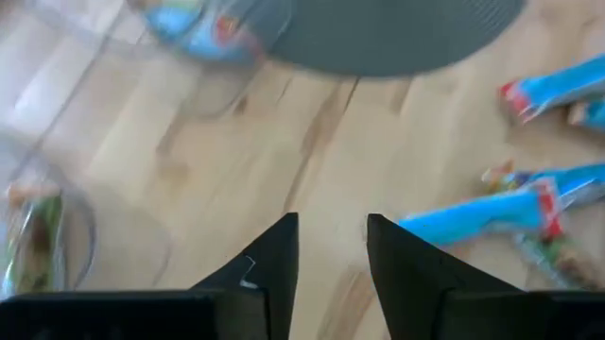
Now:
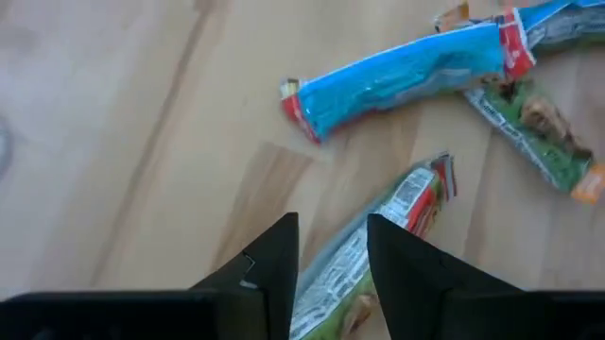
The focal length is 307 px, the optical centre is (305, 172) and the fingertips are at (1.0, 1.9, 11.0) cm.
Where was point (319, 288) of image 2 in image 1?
out of view
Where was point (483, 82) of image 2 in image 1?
[525, 231]
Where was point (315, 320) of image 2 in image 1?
out of view
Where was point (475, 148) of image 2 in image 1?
[517, 278]
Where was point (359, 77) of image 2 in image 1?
[437, 224]
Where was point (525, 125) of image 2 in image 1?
[559, 269]
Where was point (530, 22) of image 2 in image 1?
[565, 189]
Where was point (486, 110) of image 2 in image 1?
[526, 249]
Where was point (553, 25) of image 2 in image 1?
[582, 193]
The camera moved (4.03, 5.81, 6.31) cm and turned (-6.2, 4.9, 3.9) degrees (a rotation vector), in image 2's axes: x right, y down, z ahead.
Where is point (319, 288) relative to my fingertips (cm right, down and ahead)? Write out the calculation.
Match in image 1: out of view, so can't triangulate
Depth by eye: about 15.1 cm
Right of the camera = (x - centre x) * depth / focal length = (319 - 305) * 15.1 / 307 = 0.7 cm
Down from the camera = (y - centre y) * depth / focal length = (288 - 172) * 15.1 / 307 = 5.7 cm
Offset = (right, down, depth) - fingertips = (0.7, 5.7, 15.1) - (1.0, 1.9, 11.0) = (-0.3, 3.8, 4.1) cm
Between the fingers? no
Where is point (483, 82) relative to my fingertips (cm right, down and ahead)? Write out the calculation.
Match in image 1: (525, 231)
Lens distortion: small
Without the rotation = (525, 231) rotated by (6.2, -4.9, -3.9) degrees = (487, 182)
Shift in y = 182 - 82 = 100 px
Pixels from centre = 182 - 172 = 10 px
Depth = (focal length * move down - pixels from centre * move ahead) / shift = (307 * 5.81 - 10 * 6.31) / 100 = (1783.67 - 63.1) / 100 = 1720.57 / 100 = 17.2 cm
Right of the camera = (x - centre x) * depth / focal length = (483 - 305) * 17.2 / 307 = 10.0 cm
Down from the camera = (y - centre y) * depth / focal length = (82 - 172) * 17.2 / 307 = -5.0 cm
Offset = (right, down, depth) - fingertips = (10.0, -5.0, 17.2) - (1.0, 1.9, 11.0) = (9.0, -6.9, 6.2) cm
Between the fingers? no
